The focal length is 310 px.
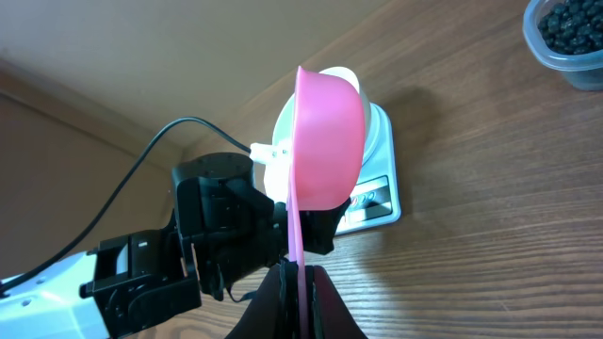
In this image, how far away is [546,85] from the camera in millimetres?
335

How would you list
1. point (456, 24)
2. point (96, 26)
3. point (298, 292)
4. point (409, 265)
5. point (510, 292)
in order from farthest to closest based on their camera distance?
point (96, 26) → point (456, 24) → point (409, 265) → point (510, 292) → point (298, 292)

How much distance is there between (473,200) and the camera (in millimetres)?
339

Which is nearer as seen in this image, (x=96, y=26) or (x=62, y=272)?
(x=62, y=272)

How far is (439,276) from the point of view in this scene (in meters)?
0.330

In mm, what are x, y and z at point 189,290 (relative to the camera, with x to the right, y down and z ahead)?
(-92, 103, 256)

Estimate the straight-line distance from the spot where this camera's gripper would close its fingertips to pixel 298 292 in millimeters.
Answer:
13

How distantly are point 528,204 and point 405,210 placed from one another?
0.130 m

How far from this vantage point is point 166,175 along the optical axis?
3.500ft

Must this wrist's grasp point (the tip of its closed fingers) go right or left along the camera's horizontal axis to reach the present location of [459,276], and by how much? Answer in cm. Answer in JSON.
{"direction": "right", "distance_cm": 16.8}

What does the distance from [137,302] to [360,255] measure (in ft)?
0.896

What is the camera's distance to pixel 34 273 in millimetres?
244

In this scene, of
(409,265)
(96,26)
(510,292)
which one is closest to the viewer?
(510,292)

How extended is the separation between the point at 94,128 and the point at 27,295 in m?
0.884

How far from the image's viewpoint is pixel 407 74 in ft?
1.616

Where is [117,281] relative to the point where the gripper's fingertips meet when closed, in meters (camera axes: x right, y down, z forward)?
(-0.141, 0.052, 0.141)

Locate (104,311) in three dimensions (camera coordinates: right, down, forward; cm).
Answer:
(-15.0, 11.0, 23.3)

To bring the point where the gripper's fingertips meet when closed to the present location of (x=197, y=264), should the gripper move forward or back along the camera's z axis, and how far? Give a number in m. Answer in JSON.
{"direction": "forward", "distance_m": 0.180}

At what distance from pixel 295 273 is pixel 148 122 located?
3.587ft

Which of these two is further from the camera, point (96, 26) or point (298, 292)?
point (96, 26)

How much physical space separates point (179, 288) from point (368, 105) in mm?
333

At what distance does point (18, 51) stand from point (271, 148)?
0.896 meters

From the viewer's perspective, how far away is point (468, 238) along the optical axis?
1.066ft

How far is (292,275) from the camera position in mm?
84

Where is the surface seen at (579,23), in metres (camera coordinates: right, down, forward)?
(0.258, -0.134, 0.278)

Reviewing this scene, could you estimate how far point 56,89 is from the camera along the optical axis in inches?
35.85

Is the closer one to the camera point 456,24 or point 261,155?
point 261,155
